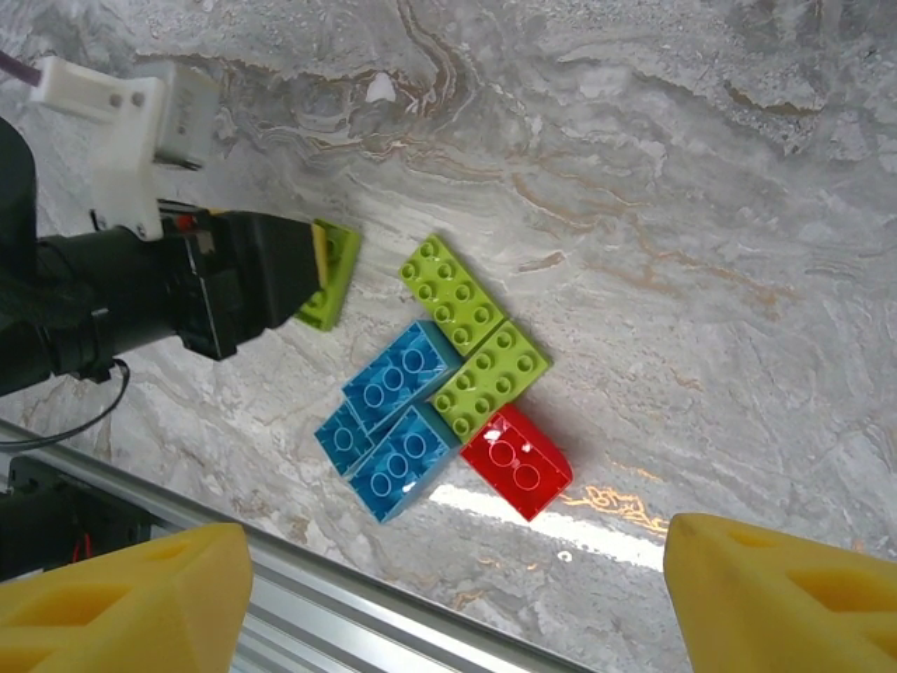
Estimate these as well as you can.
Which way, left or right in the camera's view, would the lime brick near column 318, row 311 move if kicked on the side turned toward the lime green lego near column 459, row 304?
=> Left.
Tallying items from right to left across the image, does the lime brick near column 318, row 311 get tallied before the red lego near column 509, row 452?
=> No.
